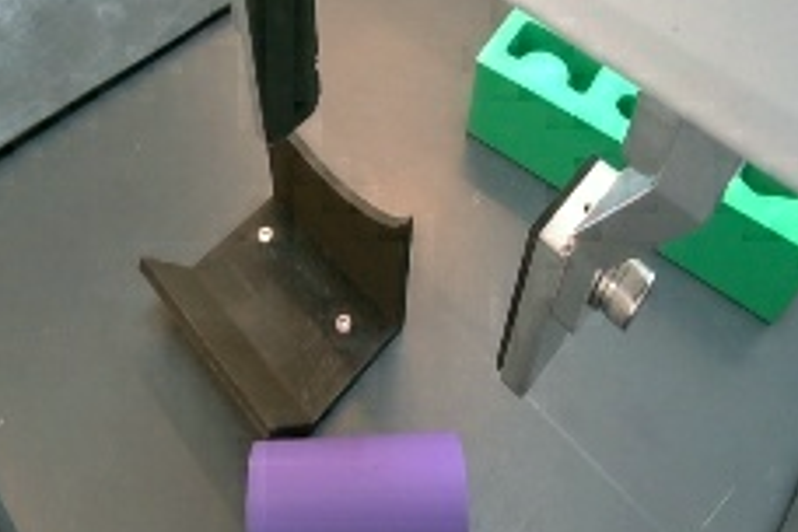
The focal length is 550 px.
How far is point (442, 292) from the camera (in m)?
0.356
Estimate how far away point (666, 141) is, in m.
0.088
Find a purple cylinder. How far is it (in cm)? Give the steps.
Position in the image: (316, 509)
Opposite edges: (246, 510), (466, 499)
Size in the image = √((466 − 246)² + (510 − 499)²) = 220 px
True size ≈ 9.9 cm
Depth = focal length × true size ÷ size in the image = 550 × 9.9 ÷ 220 = 24.8 cm
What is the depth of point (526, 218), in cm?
38.4
